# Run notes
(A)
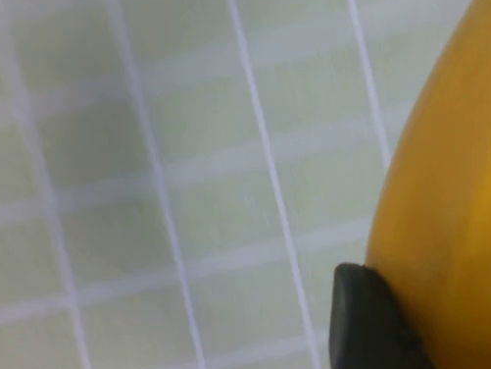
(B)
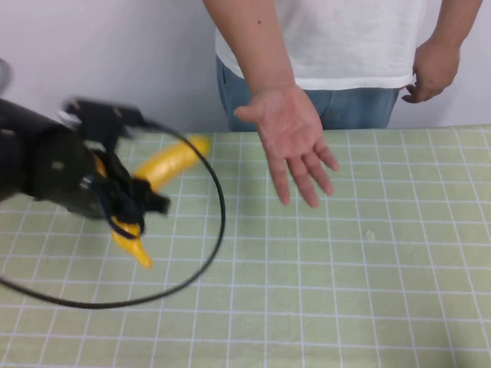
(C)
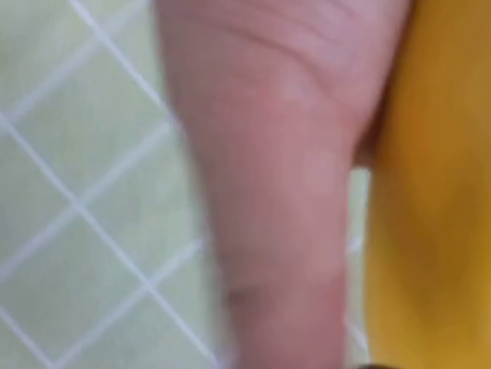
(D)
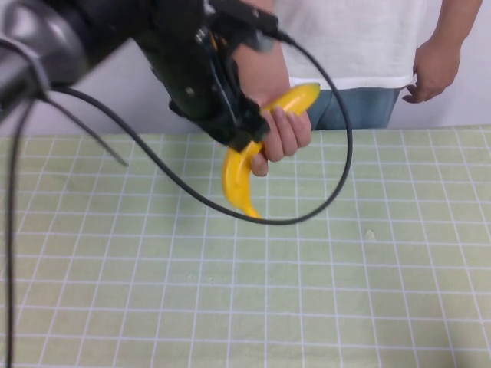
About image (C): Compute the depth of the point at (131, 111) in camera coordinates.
That's 0.361 m.

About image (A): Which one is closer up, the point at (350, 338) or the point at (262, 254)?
Should be the point at (350, 338).

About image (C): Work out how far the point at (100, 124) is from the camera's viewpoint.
Its depth is about 0.361 m.

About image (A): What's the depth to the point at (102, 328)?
The depth is 0.277 m.

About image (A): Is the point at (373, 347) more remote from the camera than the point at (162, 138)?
no

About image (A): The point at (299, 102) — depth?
Maybe 0.279 m.

